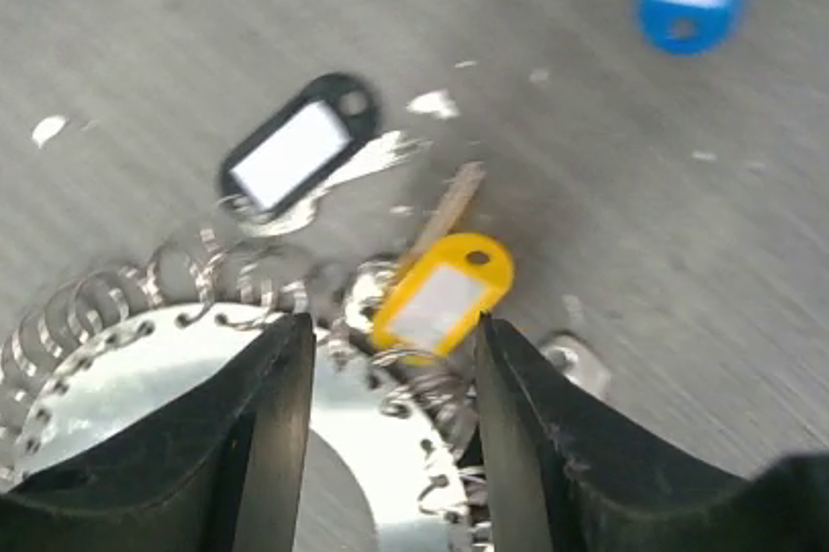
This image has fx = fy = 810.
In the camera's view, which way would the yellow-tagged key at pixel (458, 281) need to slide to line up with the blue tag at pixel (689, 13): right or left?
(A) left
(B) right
(B)
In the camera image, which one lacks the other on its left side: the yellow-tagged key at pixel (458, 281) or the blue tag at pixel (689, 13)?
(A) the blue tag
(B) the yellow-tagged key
(B)
